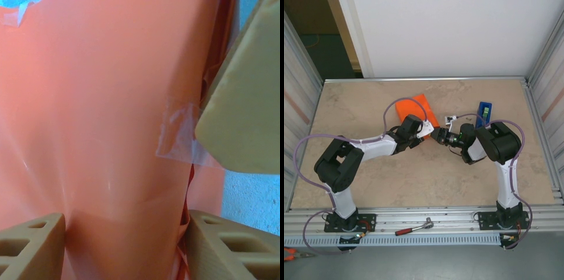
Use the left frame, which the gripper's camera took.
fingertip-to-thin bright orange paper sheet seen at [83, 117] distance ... 1.9 in.
